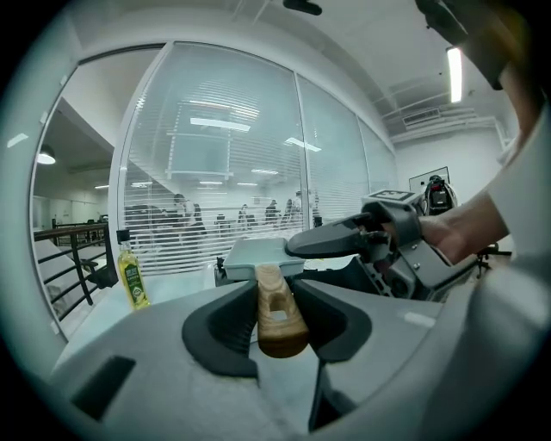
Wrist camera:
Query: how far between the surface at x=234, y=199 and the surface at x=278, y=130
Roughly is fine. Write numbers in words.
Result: Five hundred forty-four millimetres
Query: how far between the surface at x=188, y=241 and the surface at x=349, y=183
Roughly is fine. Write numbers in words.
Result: One thousand three hundred forty-nine millimetres
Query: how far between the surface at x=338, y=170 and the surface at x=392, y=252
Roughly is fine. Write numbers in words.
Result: One thousand one hundred forty-nine millimetres
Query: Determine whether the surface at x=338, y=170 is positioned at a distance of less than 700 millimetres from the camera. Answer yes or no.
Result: No
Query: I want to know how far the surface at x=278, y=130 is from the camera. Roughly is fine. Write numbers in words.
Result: Seven hundred sixty-four millimetres
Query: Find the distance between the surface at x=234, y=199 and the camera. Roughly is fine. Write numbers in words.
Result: Six hundred sixty-eight millimetres
